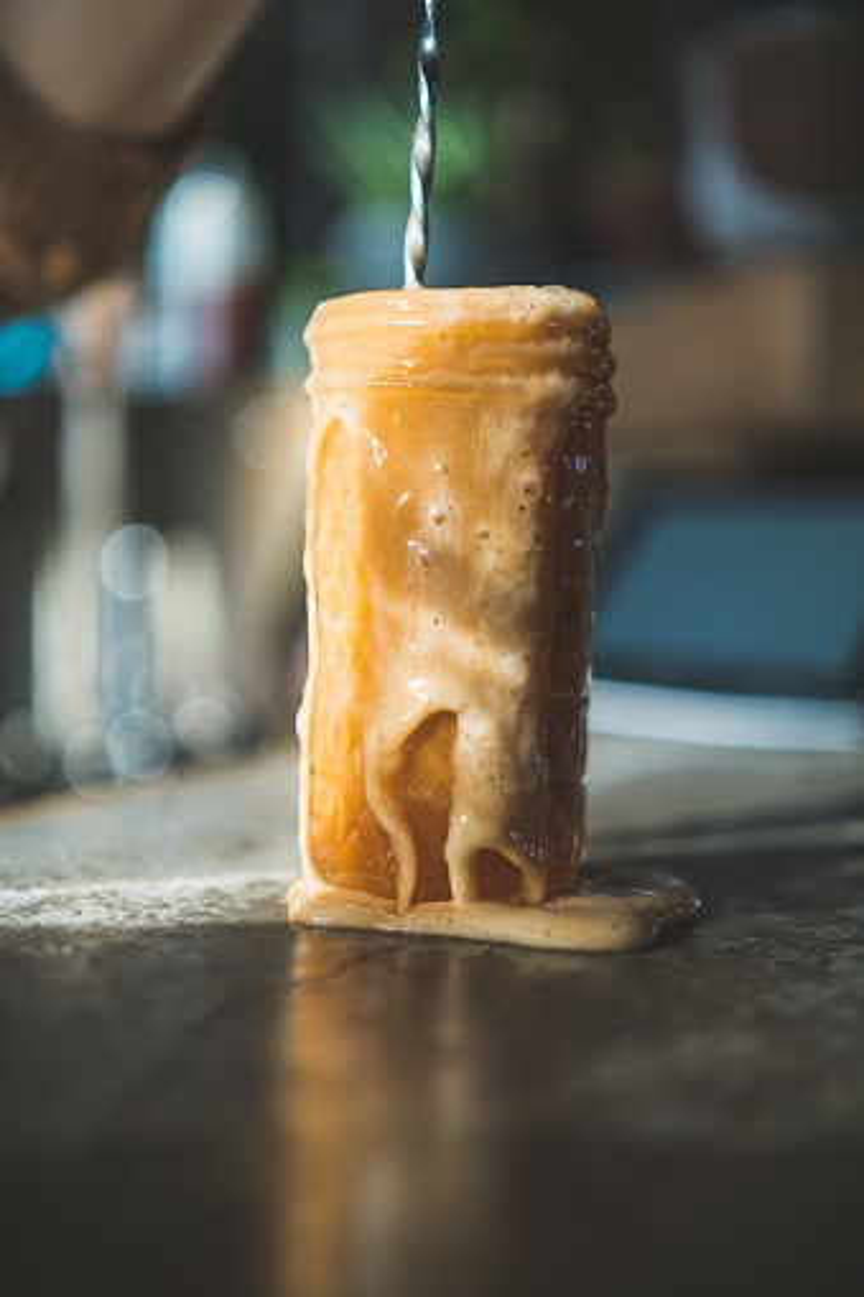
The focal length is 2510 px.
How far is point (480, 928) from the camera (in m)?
0.53
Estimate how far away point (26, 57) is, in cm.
70.1
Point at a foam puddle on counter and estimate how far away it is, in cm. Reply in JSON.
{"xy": [539, 926], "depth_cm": 52.9}
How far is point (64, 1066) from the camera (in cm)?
47.5
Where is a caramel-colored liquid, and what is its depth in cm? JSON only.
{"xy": [449, 605], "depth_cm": 53.4}
